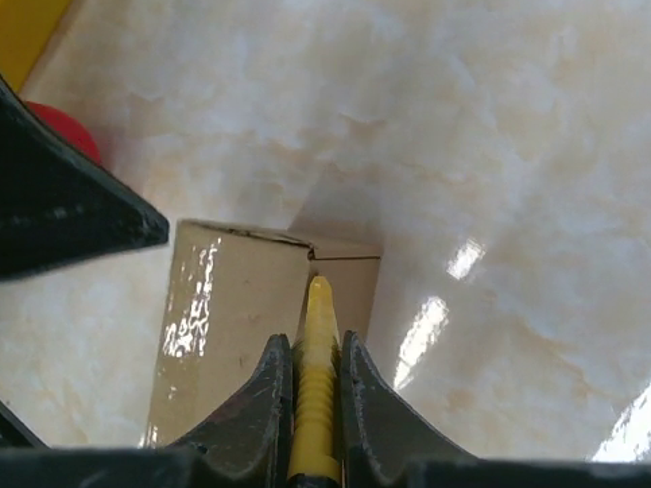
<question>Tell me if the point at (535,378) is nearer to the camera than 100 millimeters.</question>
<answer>No</answer>
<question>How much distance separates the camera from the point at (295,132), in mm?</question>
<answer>Roughly 312 millimeters</answer>
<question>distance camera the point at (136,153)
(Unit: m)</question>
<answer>Roughly 0.353 meters</answer>
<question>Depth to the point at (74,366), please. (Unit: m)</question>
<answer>Roughly 0.370 meters</answer>
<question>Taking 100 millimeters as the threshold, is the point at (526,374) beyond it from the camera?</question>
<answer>Yes</answer>
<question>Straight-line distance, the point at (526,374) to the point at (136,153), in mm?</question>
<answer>Roughly 274 millimeters</answer>
